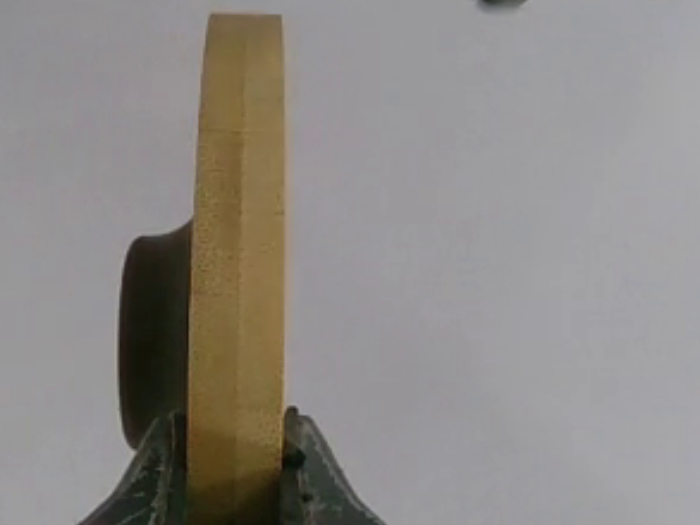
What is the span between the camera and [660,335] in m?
0.650

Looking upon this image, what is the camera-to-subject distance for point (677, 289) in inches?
25.57

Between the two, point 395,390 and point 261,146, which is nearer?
point 261,146

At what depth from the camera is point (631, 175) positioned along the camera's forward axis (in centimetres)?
64.8

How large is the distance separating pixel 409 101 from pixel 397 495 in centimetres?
27.3

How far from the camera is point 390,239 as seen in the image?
2.139ft

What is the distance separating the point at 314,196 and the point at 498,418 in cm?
19.9

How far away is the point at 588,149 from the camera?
0.648 m

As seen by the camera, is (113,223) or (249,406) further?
(113,223)

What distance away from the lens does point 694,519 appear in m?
0.652

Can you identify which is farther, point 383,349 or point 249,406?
point 383,349

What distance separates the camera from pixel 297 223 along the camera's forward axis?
2.143ft

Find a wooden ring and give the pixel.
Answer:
(242,251)

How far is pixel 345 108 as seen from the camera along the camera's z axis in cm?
65.1

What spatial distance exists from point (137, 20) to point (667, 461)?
1.562ft

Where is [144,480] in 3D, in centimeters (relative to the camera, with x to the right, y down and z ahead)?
(-2.4, 2.6, 10.7)

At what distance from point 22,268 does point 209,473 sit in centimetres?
58.7

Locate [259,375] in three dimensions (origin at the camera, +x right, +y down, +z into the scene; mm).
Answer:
(-12, 15, 119)
